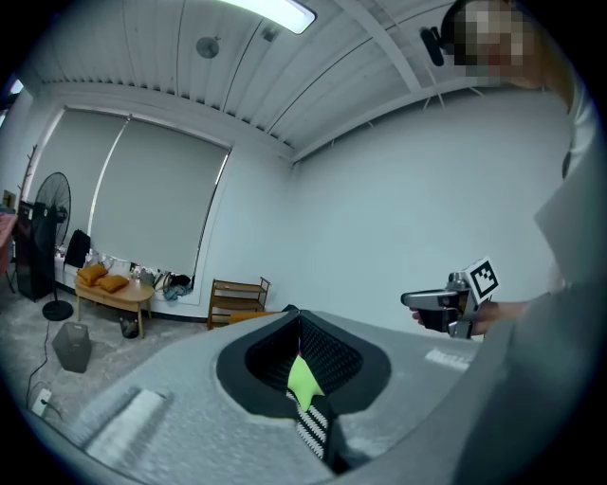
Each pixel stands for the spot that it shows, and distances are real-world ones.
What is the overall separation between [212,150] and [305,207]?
171.7cm

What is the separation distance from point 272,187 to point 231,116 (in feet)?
4.600

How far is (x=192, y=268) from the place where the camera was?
1.670 meters

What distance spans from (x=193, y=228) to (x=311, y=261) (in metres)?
1.663

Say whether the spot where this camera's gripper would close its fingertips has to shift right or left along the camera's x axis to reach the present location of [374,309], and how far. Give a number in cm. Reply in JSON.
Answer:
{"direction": "right", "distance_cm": 53.2}

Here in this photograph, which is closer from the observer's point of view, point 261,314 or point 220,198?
point 261,314

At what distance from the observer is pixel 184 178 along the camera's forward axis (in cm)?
155.0

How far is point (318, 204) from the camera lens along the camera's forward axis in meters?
1.770

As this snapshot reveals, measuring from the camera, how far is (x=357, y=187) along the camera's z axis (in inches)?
53.72

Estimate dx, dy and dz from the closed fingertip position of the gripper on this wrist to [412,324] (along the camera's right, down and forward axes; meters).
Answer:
(0.697, 0.485, 0.599)

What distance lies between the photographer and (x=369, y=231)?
116.4 centimetres

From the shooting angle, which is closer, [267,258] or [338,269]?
[338,269]

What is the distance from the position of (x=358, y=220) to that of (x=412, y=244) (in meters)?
0.526

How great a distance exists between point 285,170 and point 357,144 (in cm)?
132.7

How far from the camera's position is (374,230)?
3.717ft

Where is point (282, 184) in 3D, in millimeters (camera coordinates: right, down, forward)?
(-366, -1000, 2345)

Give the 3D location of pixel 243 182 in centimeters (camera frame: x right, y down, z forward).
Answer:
(-90.4, -89.8, 195.6)

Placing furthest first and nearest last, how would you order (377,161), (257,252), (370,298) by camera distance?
(257,252)
(377,161)
(370,298)

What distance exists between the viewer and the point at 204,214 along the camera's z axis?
69.06 inches

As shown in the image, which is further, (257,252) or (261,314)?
(257,252)

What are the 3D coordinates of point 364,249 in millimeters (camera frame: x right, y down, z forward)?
(529, 69, 1164)

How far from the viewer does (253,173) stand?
80.41 inches

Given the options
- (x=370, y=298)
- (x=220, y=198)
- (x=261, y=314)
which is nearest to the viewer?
(x=370, y=298)

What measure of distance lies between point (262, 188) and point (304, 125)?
1.175 meters

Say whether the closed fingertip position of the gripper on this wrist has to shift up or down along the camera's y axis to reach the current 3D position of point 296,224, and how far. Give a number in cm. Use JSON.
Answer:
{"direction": "up", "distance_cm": 30.9}

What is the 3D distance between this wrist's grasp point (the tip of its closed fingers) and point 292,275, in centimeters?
175.9

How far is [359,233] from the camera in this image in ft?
4.056
